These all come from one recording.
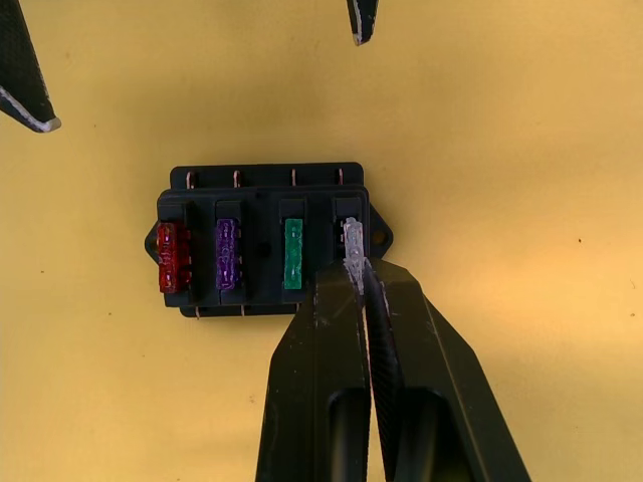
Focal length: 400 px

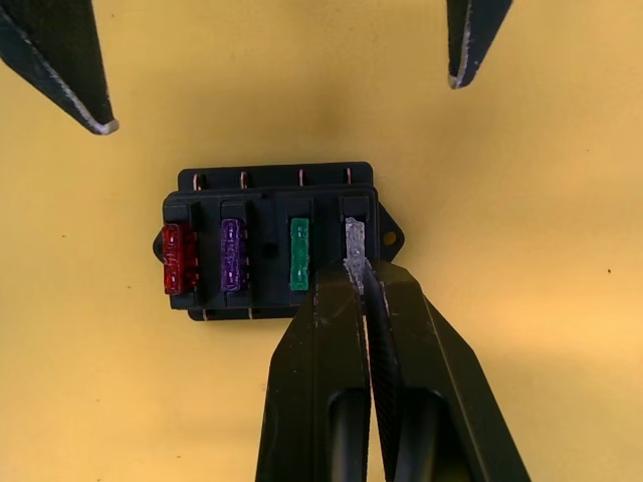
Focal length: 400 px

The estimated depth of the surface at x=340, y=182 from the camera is 0.125m.
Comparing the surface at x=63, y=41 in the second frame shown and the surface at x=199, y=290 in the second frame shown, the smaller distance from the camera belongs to the surface at x=63, y=41 in the second frame shown.
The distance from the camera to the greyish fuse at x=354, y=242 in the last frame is 0.110m.
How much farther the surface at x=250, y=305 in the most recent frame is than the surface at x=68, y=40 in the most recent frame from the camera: 0.048m.
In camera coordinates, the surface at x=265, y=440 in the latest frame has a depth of 0.053m.
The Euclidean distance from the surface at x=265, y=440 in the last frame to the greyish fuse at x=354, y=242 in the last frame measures 0.064m.
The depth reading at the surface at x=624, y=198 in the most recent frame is 0.130m.
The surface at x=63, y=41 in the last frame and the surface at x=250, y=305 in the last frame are 0.080m apart.
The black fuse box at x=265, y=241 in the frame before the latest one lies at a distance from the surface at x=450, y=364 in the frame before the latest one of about 0.070m.
